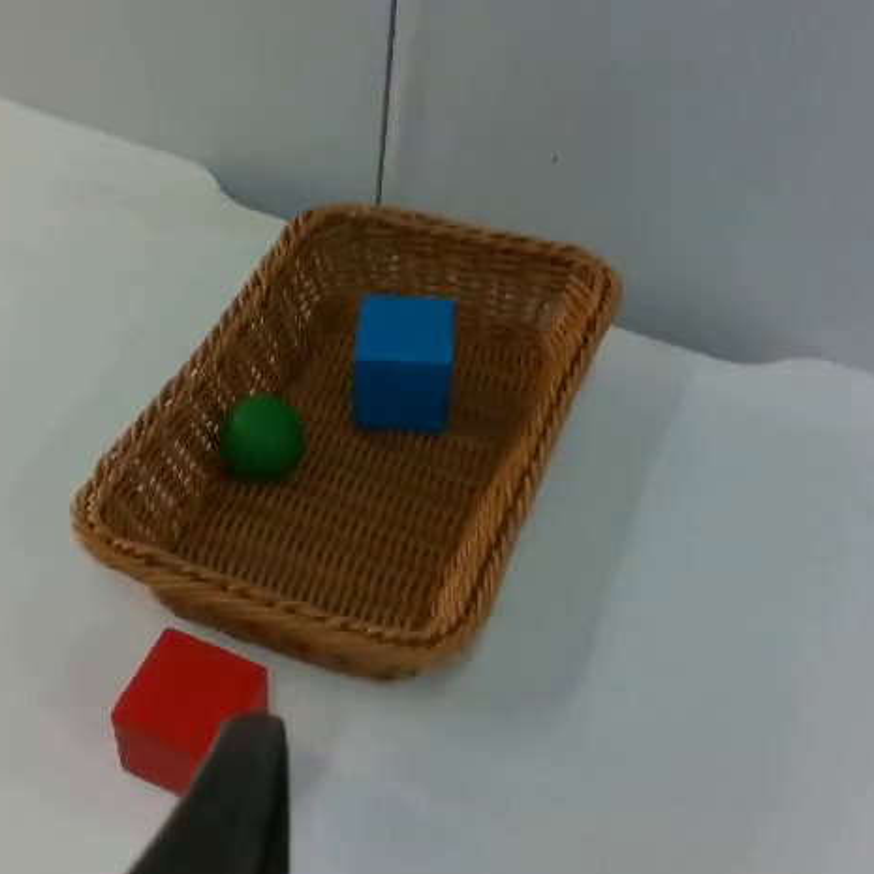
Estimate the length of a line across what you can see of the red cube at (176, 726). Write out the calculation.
Real span ≈ 6.7 cm
Endpoints: (141, 779), (227, 651)
Apparent span = √((227 - 141)² + (779 - 651)²) = 154 px
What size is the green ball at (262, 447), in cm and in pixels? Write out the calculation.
Real span ≈ 4.5 cm
Endpoints: (262, 395), (262, 483)
Apparent span = 483 - 395 = 88 px
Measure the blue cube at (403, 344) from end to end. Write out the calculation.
Real span ≈ 7.0 cm
Endpoints: (400, 430), (406, 297)
Apparent span = √((406 - 400)² + (430 - 297)²) = 133 px
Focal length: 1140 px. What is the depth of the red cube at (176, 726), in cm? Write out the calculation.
Depth = focal length × real span / apparent span = 1140 × 6.7 / 154 = 49.6 cm
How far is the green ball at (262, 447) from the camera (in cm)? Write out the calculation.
Depth = focal length × real span / apparent span = 1140 × 4.5 / 88 = 58.3 cm
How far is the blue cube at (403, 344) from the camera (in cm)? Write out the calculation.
Depth = focal length × real span / apparent span = 1140 × 7.0 / 133 = 60.0 cm
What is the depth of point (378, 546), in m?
0.566
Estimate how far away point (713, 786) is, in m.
0.500
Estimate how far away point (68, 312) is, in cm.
69.6
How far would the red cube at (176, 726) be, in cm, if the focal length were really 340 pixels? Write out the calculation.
Depth = focal length × real span / apparent span = 340 × 6.7 / 154 = 14.8 cm
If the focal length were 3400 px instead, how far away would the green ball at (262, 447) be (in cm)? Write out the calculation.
Depth = focal length × real span / apparent span = 3400 × 4.5 / 88 = 173.9 cm
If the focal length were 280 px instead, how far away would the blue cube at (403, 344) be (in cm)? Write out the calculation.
Depth = focal length × real span / apparent span = 280 × 7.0 / 133 = 14.7 cm
